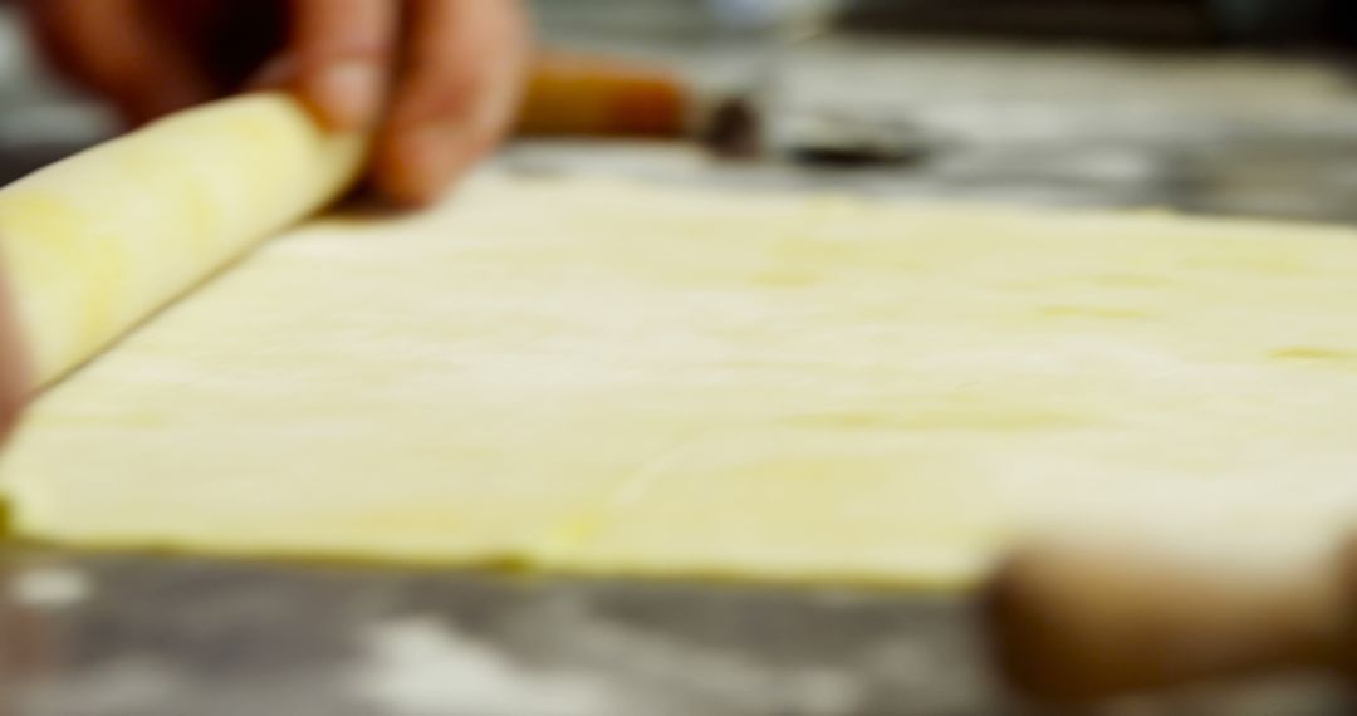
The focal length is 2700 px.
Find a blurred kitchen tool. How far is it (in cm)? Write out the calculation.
Position in the image: (604, 98)
Endpoints: (525, 96), (692, 103)
Apparent span = √((692 - 525)² + (103 - 96)²) = 167 px
True span ≈ 8.5 cm
Distance from the camera = focal length × true span / apparent span = 2700 × 8.5 / 167 = 137.4 cm
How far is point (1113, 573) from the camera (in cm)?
72.2
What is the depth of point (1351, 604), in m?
0.729
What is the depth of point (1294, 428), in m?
0.870
